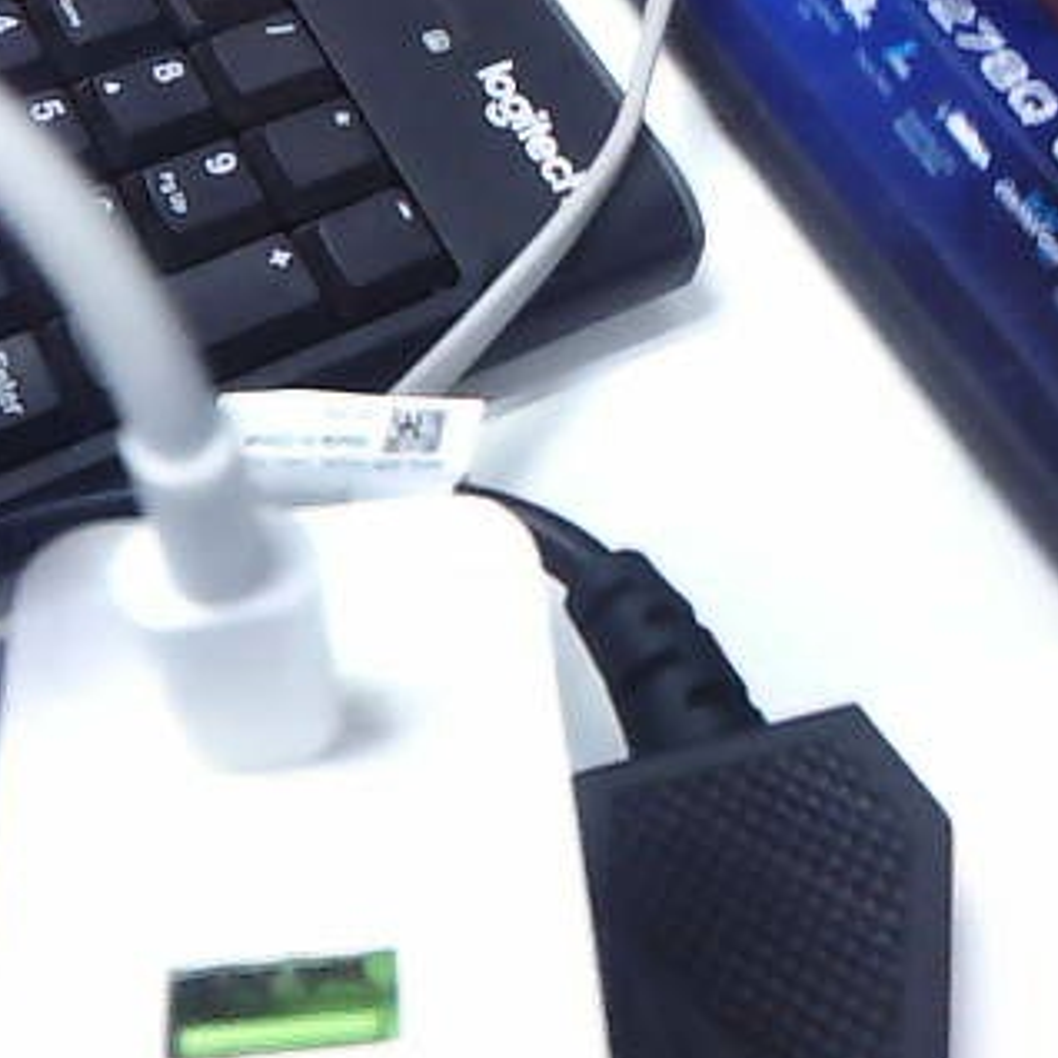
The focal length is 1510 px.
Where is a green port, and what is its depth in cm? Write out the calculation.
Pixel: (281, 1009)
Endpoints: (167, 1017), (399, 994)
Size in the image = √((399 - 167)² + (1017 - 994)²) = 233 px
True size ≈ 1.3 cm
Depth = focal length · true size / size in the image = 1510 · 1.3 / 233 = 8.4 cm
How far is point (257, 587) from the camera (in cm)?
8.5
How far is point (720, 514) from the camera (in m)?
0.223
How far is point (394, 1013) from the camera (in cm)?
8.5
